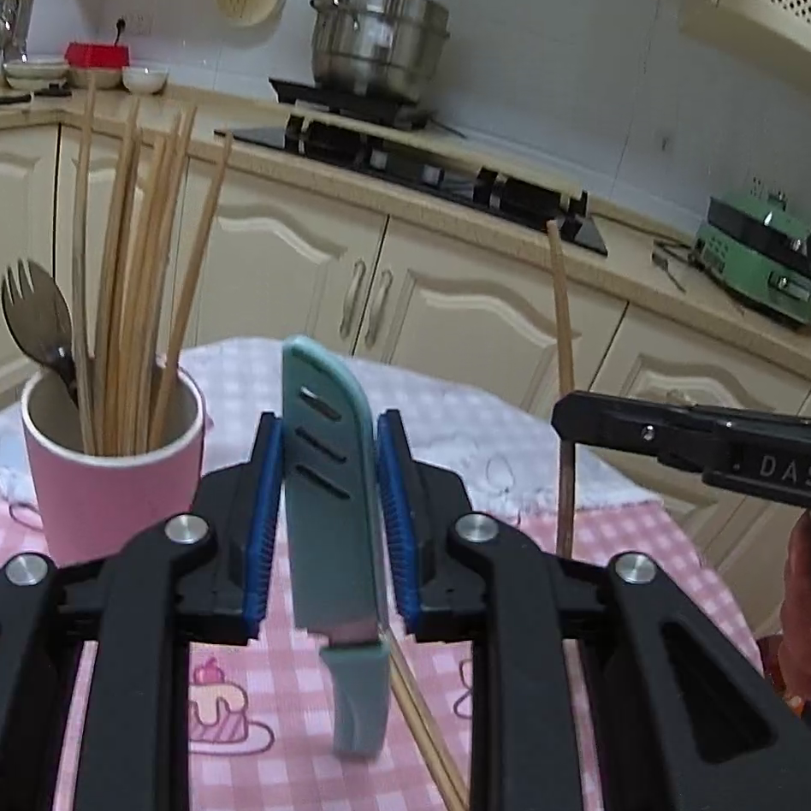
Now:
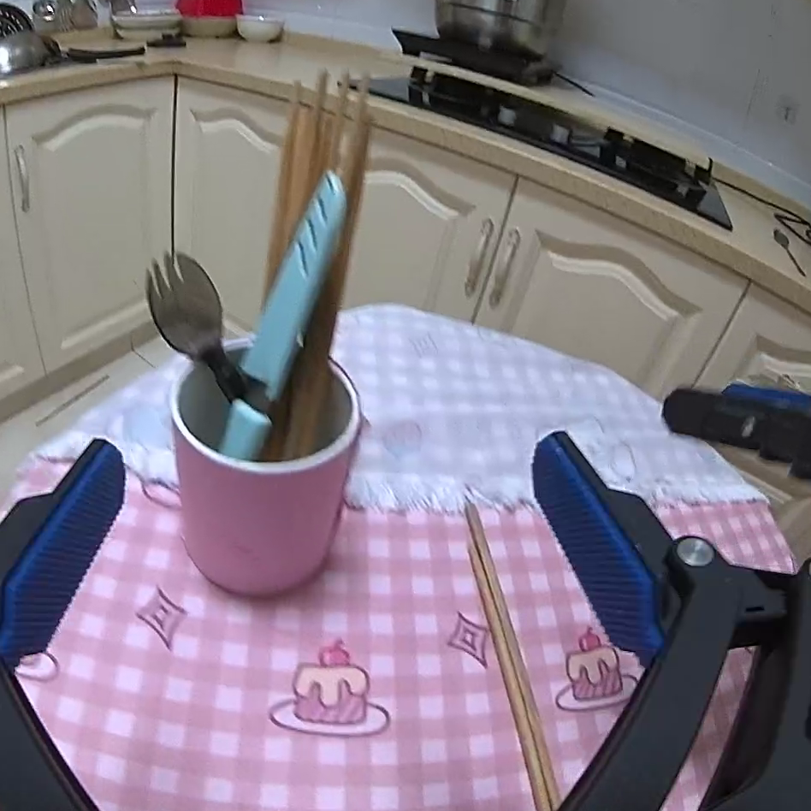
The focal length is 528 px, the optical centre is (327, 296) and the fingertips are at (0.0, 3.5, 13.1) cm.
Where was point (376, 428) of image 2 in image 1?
[239, 448]
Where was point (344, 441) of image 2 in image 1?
[188, 437]
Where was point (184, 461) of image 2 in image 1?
[36, 463]
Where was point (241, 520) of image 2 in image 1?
[92, 521]
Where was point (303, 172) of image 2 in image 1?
[121, 193]
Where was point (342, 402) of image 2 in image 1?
[188, 403]
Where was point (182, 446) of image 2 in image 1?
[33, 448]
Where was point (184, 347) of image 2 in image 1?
[39, 357]
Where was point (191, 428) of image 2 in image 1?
[39, 427]
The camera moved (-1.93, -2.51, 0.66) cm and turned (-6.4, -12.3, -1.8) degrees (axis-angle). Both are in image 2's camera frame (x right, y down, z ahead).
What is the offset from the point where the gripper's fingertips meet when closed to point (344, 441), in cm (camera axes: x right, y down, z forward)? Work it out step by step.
Same point in image 1: (188, 437)
Lens distortion: small
Without the rotation = (188, 437) rotated by (6.4, 12.3, 1.8) degrees = (303, 369)
Parallax in y = 369 - 441 = -72 px
Pixels from centre = 369 - 296 = 73 px
Depth = (focal length * move down - pixels from centre * move ahead) / parallax = (528 * (-2.51) - 73 * 0.66) / (-72) = (-1325.28 - 48.18) / (-72) = -1373.46 / (-72) = 19.1 cm
Right of the camera = (x - centre x) * depth / focal length = (344 - 327) * 19.1 / 528 = 0.6 cm
Down from the camera = (y - centre y) * depth / focal length = (441 - 296) * 19.1 / 528 = 5.2 cm
Offset = (right, down, depth) - fingertips = (0.6, 5.2, 19.1) - (0.0, 3.5, 13.1) = (0.6, 1.7, 6.0) cm
Between the fingers? no
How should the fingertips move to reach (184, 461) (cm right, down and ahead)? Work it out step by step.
Same point in image 1: (36, 463)
Lens distortion: too large to triangulate
Depth by eye: about 20.1 cm
Right of the camera: about -5.8 cm
Down from the camera: about 6.7 cm
Offset = (right, down, depth) - fingertips = (-5.8, 6.7, 20.1) - (0.0, 3.5, 13.1) = (-5.8, 3.2, 7.0) cm
Between the fingers? no
